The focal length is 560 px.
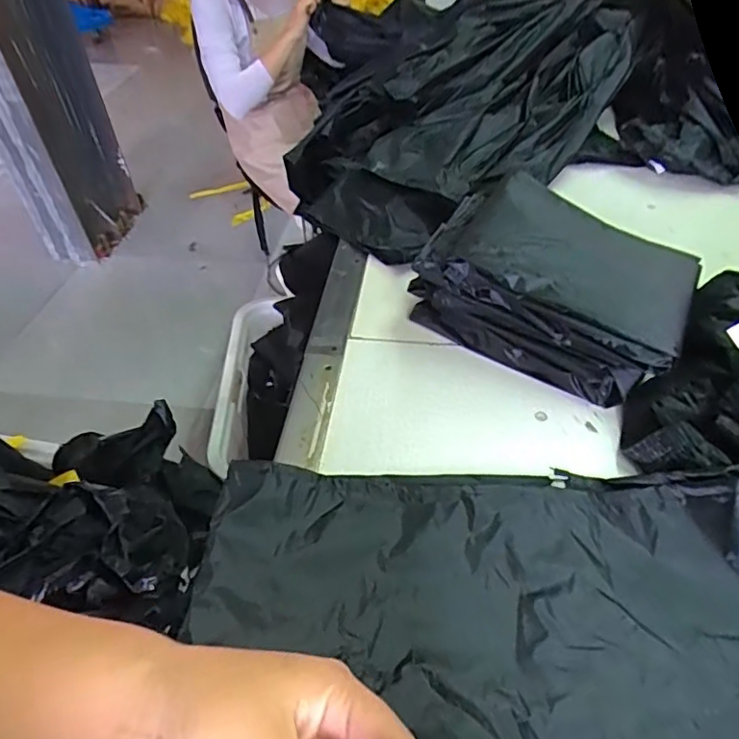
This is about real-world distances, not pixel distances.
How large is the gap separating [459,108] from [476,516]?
88.1cm

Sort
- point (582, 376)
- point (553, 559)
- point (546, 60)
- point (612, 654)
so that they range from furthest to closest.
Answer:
point (546, 60) → point (582, 376) → point (553, 559) → point (612, 654)

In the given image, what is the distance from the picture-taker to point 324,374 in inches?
27.43

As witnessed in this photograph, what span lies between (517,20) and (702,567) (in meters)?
1.238

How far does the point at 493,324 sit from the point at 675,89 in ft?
2.772

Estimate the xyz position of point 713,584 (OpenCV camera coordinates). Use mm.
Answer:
(302, 189, 490)

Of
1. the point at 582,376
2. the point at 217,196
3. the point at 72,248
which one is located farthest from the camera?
the point at 217,196

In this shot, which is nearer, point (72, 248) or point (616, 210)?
point (616, 210)

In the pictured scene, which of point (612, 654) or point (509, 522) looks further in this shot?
point (509, 522)

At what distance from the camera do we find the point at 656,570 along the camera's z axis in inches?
19.85

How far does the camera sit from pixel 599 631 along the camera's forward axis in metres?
0.463

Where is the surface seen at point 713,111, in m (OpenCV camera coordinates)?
(0.652, -0.490, 1.059)

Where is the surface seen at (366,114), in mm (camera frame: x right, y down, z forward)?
(-7, -543, 1186)

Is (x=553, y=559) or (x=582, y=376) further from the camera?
(x=582, y=376)

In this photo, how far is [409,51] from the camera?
1.259 metres

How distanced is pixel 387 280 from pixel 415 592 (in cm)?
49.0

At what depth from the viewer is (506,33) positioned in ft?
4.103

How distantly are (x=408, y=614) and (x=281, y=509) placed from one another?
149 mm

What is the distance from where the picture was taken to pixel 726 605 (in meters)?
0.476

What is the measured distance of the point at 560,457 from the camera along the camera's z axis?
0.593m

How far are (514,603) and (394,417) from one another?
0.238 metres

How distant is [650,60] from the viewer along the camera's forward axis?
118.4cm

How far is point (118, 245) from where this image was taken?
91.78 inches
